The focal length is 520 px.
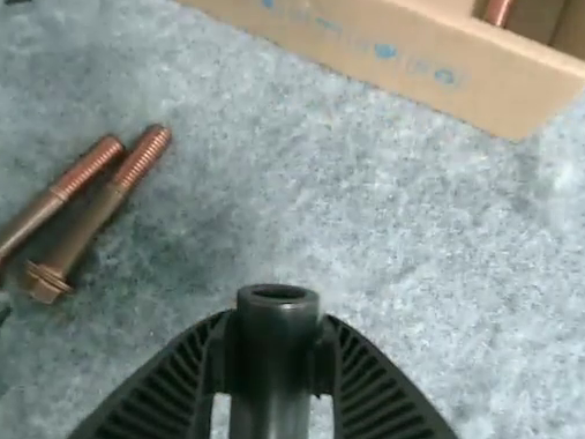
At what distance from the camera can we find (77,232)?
181mm

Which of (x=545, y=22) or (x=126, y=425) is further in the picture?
(x=545, y=22)

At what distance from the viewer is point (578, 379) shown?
7.13 inches

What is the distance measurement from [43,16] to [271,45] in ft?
0.295

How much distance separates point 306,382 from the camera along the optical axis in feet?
0.371

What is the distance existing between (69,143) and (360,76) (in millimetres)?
113

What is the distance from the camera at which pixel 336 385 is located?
100 mm

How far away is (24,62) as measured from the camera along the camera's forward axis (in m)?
0.203

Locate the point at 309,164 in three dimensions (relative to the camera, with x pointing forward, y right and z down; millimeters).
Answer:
(197, 7, -21)

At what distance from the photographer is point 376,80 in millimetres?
200

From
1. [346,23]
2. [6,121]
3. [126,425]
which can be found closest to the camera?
[126,425]

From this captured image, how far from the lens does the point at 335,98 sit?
0.668ft

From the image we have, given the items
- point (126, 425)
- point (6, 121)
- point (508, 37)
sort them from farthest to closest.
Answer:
point (6, 121), point (508, 37), point (126, 425)

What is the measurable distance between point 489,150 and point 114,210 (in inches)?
5.59

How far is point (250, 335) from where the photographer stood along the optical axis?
11.2cm

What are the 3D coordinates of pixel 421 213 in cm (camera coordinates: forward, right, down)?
(19.3, 4.8, -0.2)

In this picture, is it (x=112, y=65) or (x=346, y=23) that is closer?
(x=346, y=23)

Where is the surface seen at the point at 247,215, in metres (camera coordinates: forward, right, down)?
(0.191, -0.017, -0.001)

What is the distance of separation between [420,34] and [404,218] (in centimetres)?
6.4

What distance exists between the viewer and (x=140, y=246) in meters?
0.188

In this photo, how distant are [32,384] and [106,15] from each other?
5.51 inches
